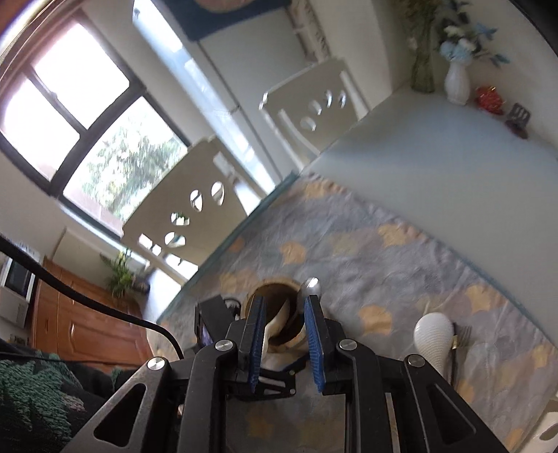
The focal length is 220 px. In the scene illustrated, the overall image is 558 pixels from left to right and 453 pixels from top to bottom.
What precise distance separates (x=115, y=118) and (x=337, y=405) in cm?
179.7

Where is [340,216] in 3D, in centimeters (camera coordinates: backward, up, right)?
(-41.9, 2.0, 11.8)

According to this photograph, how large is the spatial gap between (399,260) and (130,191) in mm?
1812

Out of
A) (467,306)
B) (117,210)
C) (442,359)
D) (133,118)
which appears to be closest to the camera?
(442,359)

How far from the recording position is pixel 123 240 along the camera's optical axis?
18.77 inches

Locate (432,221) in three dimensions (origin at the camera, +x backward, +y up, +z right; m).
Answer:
(-0.344, 0.016, 0.284)

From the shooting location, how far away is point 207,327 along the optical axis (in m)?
0.22

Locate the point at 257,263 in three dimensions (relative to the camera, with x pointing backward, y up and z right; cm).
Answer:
(-43.7, -7.2, -4.2)

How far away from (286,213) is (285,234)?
0.05 metres

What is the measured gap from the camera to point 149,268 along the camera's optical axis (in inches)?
66.34

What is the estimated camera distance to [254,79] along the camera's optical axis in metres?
0.88

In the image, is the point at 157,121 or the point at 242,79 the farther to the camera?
the point at 157,121

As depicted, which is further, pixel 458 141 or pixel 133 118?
pixel 133 118

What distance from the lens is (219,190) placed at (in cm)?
58.9

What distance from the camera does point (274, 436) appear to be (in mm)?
242

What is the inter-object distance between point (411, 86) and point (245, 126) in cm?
75.6

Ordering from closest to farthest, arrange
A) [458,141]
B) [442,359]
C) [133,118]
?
1. [442,359]
2. [458,141]
3. [133,118]

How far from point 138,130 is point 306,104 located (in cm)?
132.1

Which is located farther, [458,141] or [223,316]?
[458,141]

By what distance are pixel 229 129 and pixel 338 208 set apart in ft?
2.96

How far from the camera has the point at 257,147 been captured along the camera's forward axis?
43.29 inches

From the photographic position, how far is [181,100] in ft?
4.20

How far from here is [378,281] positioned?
32.7cm
